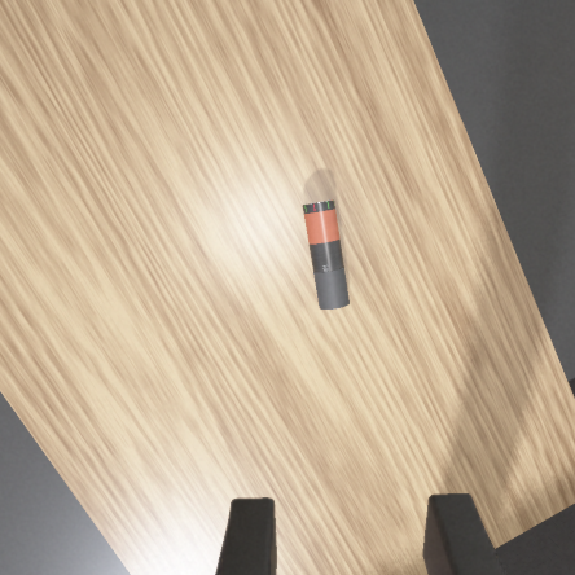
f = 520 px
Is pixel (229, 58) less than 50 cm from where the fingers end? True or false? true
Is the battery at (326, 254) less than 60 cm from where the fingers end? True or false? true
Is pixel (136, 161) less than 10 cm from where the fingers end? True or false? false
